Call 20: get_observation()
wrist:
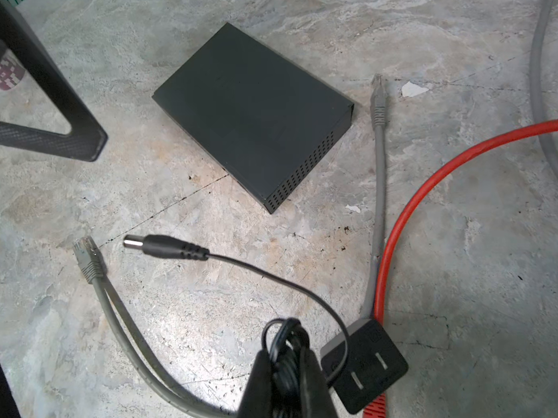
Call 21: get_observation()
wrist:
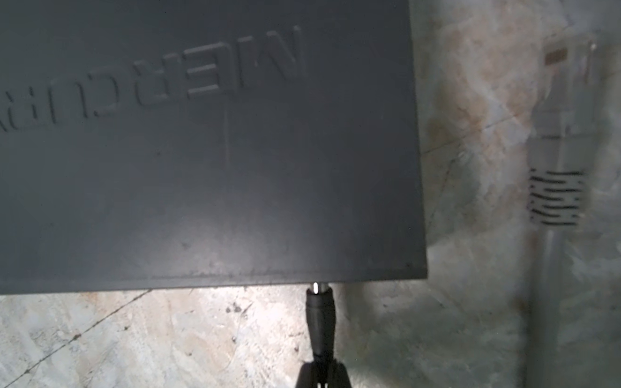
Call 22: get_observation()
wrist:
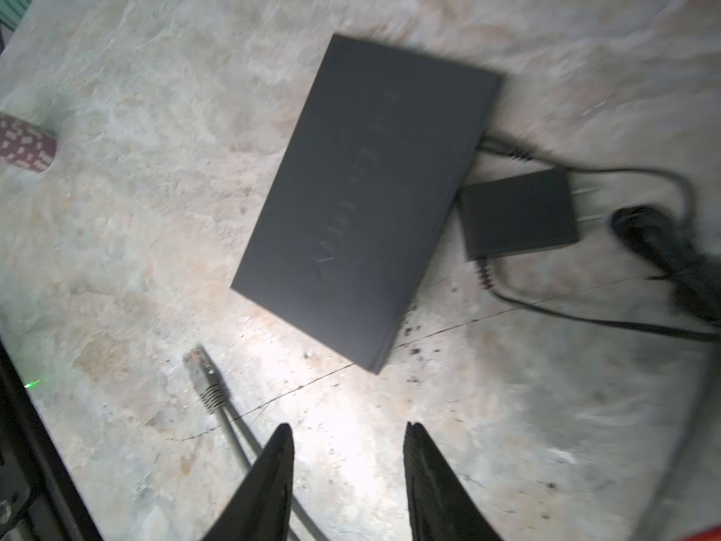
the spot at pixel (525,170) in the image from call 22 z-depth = 173 mm.
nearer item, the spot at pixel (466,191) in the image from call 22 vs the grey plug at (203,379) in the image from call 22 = The spot at pixel (466,191) in the image from call 22.
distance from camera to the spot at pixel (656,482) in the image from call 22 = 150 mm.
